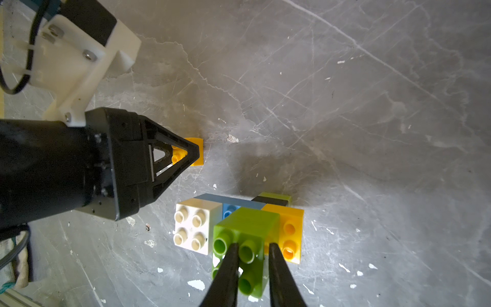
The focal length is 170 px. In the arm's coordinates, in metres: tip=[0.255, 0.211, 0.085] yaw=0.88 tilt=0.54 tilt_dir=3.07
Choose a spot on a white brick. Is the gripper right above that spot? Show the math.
White brick: at (195, 228)
Spot straight below the gripper: (253, 251)
Gap right in the image ≈ -0.048 m
Gap up in the image ≈ -0.001 m
Image right, in the arm's axes = (cos(yaw), sin(yaw)) = (cos(0.88), sin(0.88)) = (0.637, 0.771)
Image up, in the arm's axes = (-sin(yaw), cos(yaw)) = (-0.771, 0.637)
Move = gap right * image right + gap up * image up = -0.048 * (0.637, 0.771) + (-0.001) * (-0.771, 0.637) = (-0.030, -0.038) m
Goal = tip + move = (0.255, 0.211) + (-0.030, -0.038) = (0.225, 0.173) m
Distance to move = sqrt((-0.030)^2 + (-0.038)^2) = 0.048 m
Lined up (within 0.02 m)? 0.048 >= 0.02, so no
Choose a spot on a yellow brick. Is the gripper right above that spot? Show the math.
Yellow brick: at (290, 230)
Spot straight below the gripper: (253, 251)
Gap right in the image ≈ 0.018 m
Gap up in the image ≈ 0.003 m
Image right, in the arm's axes = (cos(yaw), sin(yaw)) = (cos(0.88), sin(0.88)) = (0.637, 0.771)
Image up, in the arm's axes = (-sin(yaw), cos(yaw)) = (-0.771, 0.637)
Move = gap right * image right + gap up * image up = 0.018 * (0.637, 0.771) + 0.003 * (-0.771, 0.637) = (0.009, 0.016) m
Goal = tip + move = (0.255, 0.211) + (0.009, 0.016) = (0.264, 0.227) m
Distance to move = sqrt(0.009^2 + 0.016^2) = 0.018 m
Lined up (within 0.02 m)? 0.018 < 0.02, so yes
